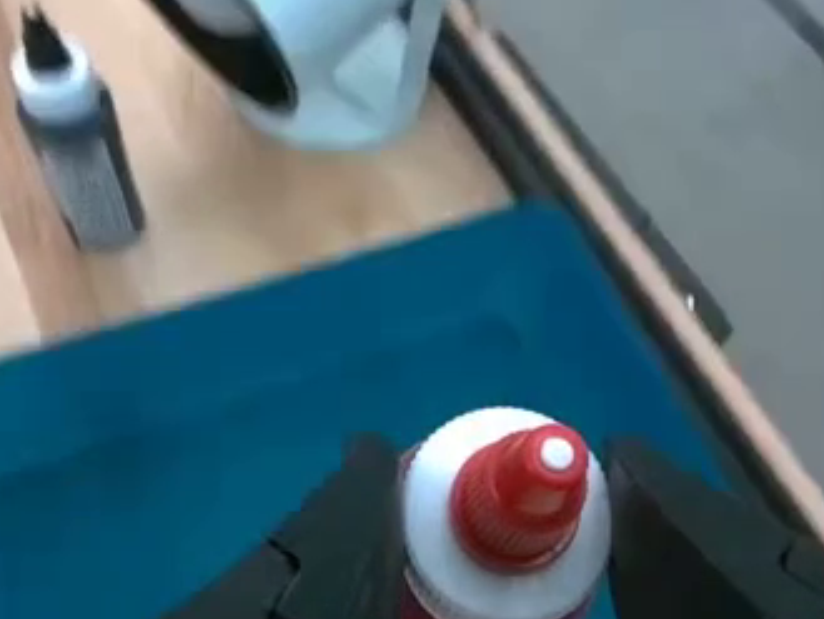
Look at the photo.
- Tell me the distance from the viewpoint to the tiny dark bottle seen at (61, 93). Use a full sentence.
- The depth at the tiny dark bottle seen at (61, 93) is 28.6 cm.
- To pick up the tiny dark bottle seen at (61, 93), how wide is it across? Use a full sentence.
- The real-world width of the tiny dark bottle seen at (61, 93) is close to 3.2 cm.
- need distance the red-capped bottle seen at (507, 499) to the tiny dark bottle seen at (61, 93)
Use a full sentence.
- The 3D distance between the red-capped bottle seen at (507, 499) and the tiny dark bottle seen at (61, 93) comes to 26.2 cm.
